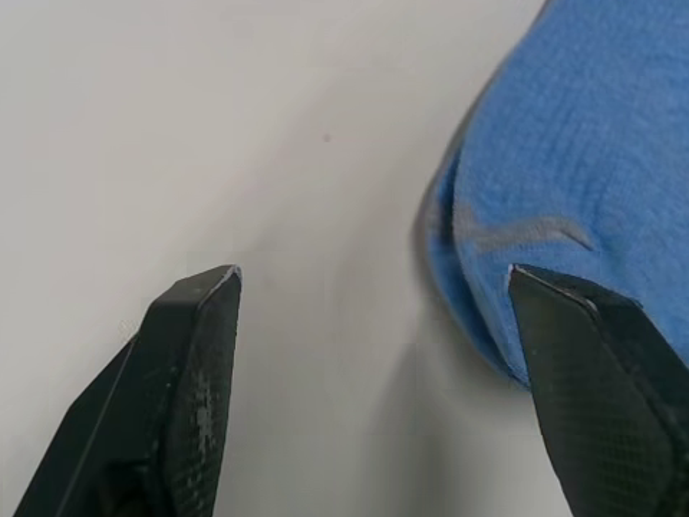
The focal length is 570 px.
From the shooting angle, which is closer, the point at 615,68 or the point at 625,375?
the point at 625,375

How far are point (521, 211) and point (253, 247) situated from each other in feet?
0.24

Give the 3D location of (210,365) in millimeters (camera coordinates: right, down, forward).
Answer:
(-18, 14, 77)

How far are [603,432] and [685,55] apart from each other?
16.1 cm

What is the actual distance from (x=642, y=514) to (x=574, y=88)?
0.446 ft

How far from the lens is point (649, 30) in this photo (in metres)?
0.18

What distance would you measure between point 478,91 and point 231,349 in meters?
0.13

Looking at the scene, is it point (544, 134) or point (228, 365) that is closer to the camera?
point (228, 365)

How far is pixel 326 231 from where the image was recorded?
0.520ft

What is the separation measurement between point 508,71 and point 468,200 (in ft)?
0.16

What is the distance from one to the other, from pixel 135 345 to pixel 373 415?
0.08 meters

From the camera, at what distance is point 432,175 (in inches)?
6.57

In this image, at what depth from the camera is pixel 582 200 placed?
0.15 meters

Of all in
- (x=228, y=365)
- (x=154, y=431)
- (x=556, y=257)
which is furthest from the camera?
(x=556, y=257)

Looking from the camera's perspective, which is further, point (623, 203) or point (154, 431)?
point (623, 203)

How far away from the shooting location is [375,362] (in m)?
0.14

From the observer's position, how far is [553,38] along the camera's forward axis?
0.591 feet

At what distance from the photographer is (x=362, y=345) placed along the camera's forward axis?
0.14 meters

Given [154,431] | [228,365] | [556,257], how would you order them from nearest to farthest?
[154,431]
[228,365]
[556,257]

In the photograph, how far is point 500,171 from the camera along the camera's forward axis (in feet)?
0.51

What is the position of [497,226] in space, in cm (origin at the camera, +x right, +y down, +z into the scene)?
(4.0, -0.9, 14.8)

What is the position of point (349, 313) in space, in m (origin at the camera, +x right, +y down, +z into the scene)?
(0.001, 0.014, 0.149)

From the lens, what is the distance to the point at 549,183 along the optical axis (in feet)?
0.50
